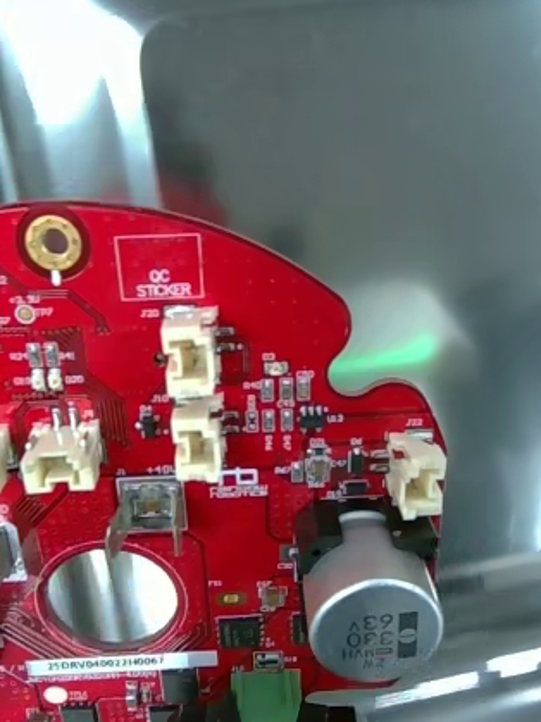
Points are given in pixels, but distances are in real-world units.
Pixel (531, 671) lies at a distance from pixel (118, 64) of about 19.9 cm.
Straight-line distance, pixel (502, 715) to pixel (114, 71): 20.3 cm.
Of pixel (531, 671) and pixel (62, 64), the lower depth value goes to pixel (62, 64).
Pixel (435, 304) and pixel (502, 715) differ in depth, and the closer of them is pixel (435, 304).
